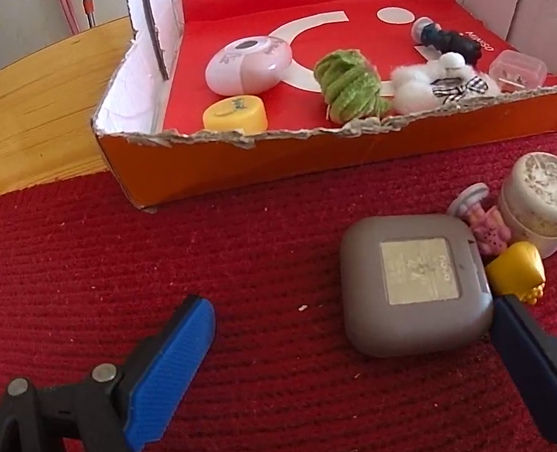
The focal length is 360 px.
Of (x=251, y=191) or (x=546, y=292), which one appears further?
(x=251, y=191)

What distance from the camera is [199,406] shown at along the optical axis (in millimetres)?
105

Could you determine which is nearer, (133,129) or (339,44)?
(133,129)

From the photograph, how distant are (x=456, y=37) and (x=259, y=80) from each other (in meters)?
0.13

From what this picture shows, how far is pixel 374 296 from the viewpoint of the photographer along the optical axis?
101mm

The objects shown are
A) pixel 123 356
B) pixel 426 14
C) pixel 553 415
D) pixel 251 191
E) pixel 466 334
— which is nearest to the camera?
pixel 553 415

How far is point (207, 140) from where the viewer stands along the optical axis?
11.2 cm

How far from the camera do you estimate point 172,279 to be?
133mm

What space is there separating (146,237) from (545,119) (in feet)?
0.64

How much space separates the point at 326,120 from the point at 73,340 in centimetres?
15.3

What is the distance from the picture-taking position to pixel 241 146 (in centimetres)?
11.2

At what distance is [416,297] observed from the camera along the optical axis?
9.8 centimetres

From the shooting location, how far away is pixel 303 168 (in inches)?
5.79

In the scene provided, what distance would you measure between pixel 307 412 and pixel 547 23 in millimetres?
280

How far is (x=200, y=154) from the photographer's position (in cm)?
12.2

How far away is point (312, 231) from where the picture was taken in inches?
5.43

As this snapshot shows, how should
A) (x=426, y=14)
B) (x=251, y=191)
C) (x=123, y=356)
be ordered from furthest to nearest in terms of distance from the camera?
(x=426, y=14)
(x=251, y=191)
(x=123, y=356)

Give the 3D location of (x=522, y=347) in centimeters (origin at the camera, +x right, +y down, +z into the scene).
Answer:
(6.3, 3.5, 7.5)

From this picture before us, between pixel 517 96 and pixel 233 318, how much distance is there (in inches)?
5.13

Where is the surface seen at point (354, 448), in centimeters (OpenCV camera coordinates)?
(1.9, 6.8, 9.2)

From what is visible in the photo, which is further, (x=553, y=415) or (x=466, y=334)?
(x=466, y=334)

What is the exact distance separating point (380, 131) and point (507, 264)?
63 millimetres

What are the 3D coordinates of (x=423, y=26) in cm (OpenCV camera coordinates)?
(9.6, -14.0, 20.7)
